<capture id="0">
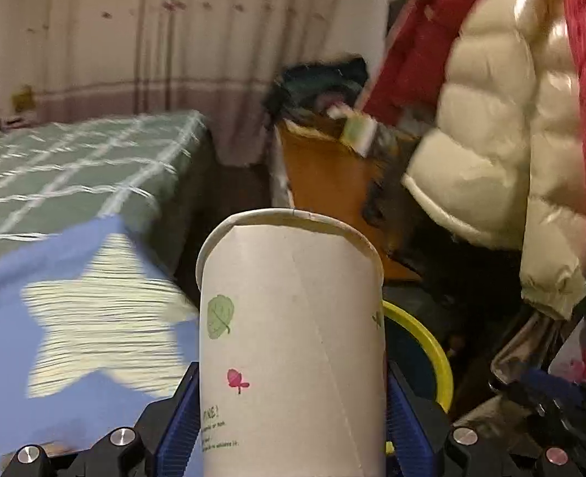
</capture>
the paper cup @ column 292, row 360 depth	0.084 metres.
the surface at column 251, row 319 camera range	0.092 metres.
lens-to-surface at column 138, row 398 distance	0.225 metres.
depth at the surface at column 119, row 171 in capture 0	1.071 metres.
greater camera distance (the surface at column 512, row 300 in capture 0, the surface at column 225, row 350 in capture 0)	The surface at column 512, row 300 in capture 0.
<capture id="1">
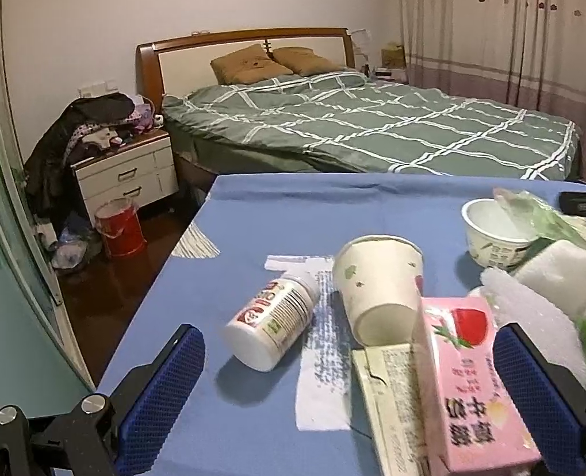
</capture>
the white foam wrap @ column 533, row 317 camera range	0.181 metres.
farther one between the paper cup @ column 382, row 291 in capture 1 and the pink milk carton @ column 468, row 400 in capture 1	The paper cup.
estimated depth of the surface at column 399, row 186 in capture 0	0.785 metres.
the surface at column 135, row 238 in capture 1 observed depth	1.729 metres.
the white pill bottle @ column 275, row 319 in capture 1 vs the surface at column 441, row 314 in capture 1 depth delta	0.053 metres.
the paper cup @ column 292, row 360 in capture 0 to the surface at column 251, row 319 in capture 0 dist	0.017 metres.
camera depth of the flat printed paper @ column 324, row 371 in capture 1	0.260 metres.
